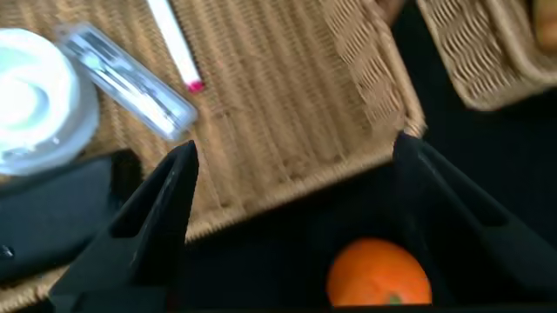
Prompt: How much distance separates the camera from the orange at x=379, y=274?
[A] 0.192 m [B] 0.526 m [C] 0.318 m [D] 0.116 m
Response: A

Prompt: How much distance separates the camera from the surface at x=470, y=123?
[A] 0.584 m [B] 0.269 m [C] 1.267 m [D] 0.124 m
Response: B

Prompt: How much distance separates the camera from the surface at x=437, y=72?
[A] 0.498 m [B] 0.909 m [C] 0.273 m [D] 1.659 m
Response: C

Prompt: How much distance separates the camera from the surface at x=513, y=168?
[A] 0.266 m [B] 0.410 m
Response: A

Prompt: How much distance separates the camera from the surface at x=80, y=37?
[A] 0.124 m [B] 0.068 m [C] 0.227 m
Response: C

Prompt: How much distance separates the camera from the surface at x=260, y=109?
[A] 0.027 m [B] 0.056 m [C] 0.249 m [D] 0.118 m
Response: C

